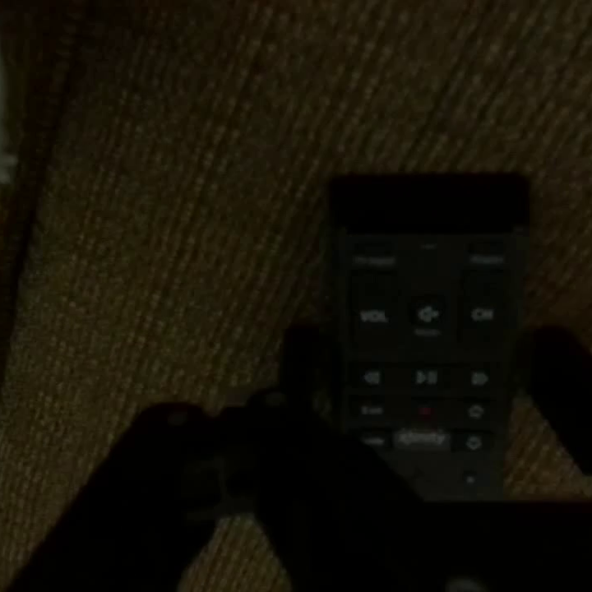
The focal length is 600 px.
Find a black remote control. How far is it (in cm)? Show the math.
Position in the image: (427, 252)
Opposite edges: (337, 339), (515, 336)
Size in pixels = sqrt((515 - 337)^2 + (339 - 336)^2) = 178 px
Physical size ≈ 4.2 cm
Depth = focal length * physical size / size in pixels = 600 * 4.2 / 178 = 14.2 cm
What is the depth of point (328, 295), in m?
0.158
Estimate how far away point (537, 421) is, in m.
0.167
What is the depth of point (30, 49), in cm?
14.9
